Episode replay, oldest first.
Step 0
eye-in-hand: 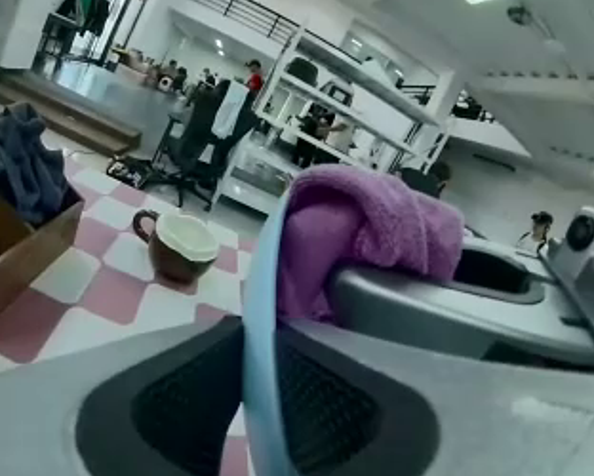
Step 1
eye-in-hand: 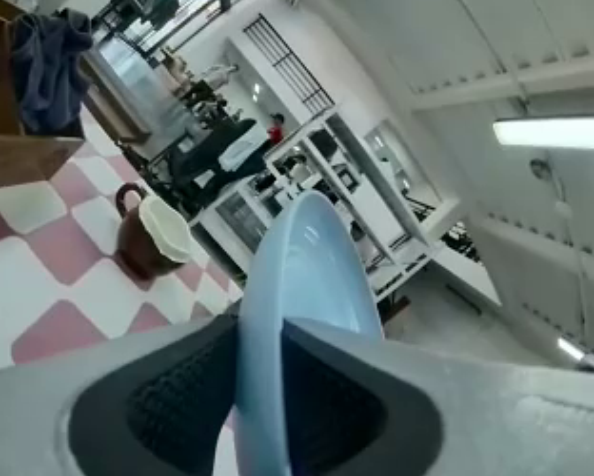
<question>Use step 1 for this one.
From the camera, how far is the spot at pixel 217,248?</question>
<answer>It's about 2.94 m away.</answer>
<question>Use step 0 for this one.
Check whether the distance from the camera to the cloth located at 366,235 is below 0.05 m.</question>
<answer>no</answer>
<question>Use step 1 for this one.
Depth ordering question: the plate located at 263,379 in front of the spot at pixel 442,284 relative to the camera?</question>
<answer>yes</answer>
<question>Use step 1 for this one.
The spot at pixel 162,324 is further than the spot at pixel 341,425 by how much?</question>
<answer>I'd say 0.24 m.</answer>
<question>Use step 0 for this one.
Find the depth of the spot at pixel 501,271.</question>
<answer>Depth: 0.14 m.</answer>
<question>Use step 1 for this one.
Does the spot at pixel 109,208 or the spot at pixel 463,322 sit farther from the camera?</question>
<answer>The more distant is the spot at pixel 463,322.</answer>
